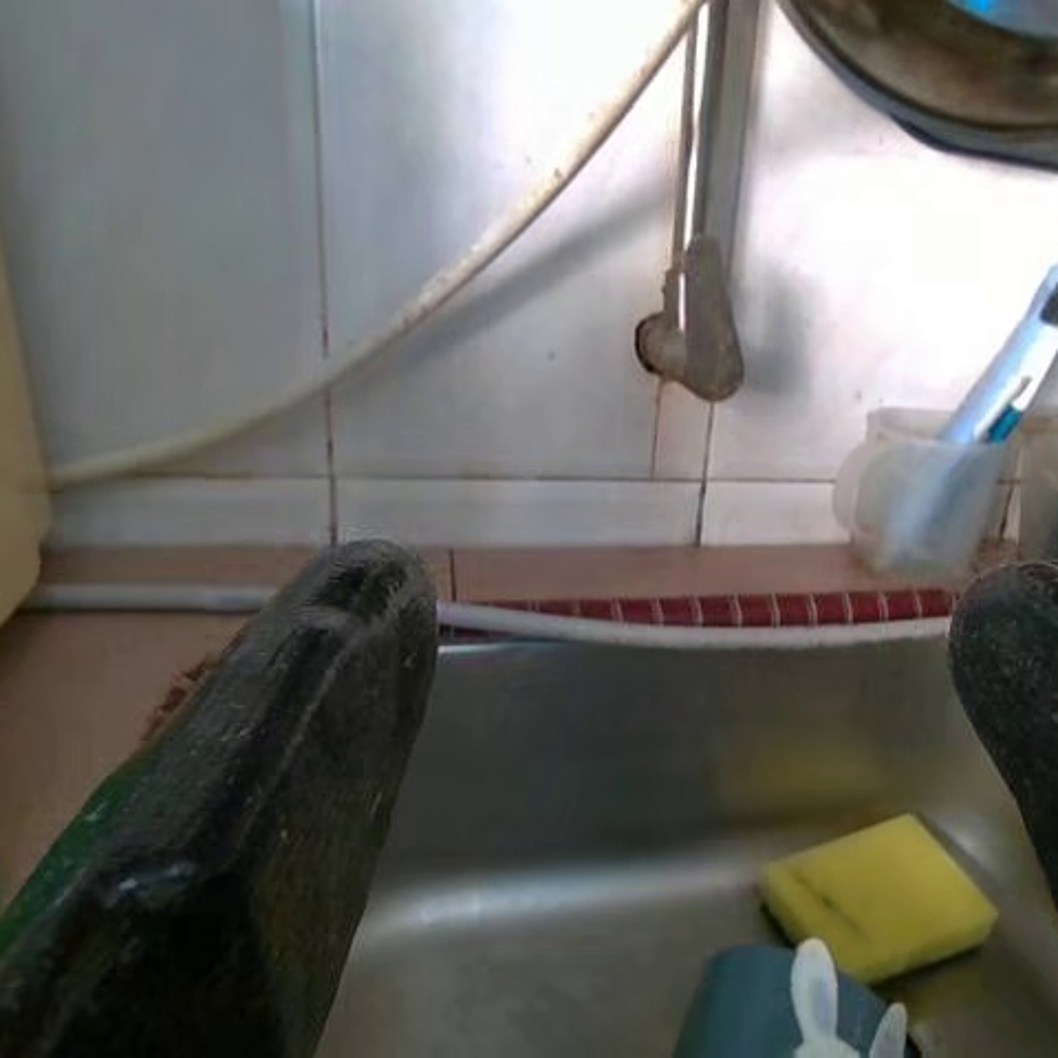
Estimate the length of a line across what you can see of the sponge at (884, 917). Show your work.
Physical size ≈ 6.6 cm
Opposite edges: (854, 833), (903, 970)
Apparent size = √((903 - 854)² + (970 - 833)²) = 145 px
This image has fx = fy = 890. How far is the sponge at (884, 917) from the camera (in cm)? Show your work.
Depth = focal length × physical size / apparent size = 890 × 6.6 / 145 = 40.5 cm
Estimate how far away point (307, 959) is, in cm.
6.9
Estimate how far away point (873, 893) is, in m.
0.422
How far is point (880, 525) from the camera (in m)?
0.444
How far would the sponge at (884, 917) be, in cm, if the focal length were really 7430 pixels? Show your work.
Depth = focal length × physical size / apparent size = 7430 × 6.6 / 145 = 338.2 cm
